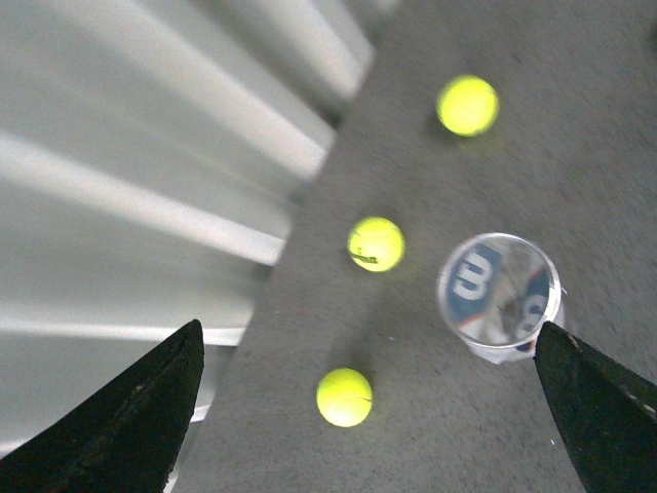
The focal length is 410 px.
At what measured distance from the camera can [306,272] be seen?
0.633 m

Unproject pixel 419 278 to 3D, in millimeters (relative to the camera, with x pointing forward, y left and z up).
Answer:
(525, -117, -34)

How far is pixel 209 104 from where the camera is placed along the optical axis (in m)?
0.485

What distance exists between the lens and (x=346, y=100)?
0.650 m

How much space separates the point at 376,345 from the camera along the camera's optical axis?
1.748 ft

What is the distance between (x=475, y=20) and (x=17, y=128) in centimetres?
58.2

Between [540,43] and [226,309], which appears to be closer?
[540,43]

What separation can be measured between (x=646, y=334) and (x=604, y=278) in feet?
0.204

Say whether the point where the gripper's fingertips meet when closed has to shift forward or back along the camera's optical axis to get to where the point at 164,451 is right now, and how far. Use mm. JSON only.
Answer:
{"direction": "back", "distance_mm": 19}

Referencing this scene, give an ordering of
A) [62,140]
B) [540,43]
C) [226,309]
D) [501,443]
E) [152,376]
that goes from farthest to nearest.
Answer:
[226,309] > [540,43] > [501,443] > [62,140] > [152,376]

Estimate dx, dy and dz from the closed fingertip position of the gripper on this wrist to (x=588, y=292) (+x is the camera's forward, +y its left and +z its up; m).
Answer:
(0.317, -0.260, -0.020)

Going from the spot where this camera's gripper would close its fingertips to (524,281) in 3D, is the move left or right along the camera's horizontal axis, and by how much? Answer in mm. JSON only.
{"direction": "right", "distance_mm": 134}

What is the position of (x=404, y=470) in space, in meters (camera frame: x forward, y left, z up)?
(0.471, -0.089, -0.252)

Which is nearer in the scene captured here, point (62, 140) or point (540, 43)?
point (62, 140)

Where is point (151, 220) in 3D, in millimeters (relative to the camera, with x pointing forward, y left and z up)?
(480, 208, 38)

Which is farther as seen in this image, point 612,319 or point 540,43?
point 540,43

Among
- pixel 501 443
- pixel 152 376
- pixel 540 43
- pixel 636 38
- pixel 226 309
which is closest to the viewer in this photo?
pixel 152 376

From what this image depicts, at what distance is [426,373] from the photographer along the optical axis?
0.486 metres

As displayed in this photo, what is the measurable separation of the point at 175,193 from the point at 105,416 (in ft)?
1.479

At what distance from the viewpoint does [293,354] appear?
23.72 inches

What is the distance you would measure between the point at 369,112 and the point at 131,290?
0.435m

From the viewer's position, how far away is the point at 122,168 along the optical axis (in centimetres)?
43.0

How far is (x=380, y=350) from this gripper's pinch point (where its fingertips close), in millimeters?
442

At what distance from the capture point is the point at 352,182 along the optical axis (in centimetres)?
63.1

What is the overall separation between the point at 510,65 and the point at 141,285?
0.553 metres

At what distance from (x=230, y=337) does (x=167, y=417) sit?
58.3 cm

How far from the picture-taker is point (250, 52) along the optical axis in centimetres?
50.9
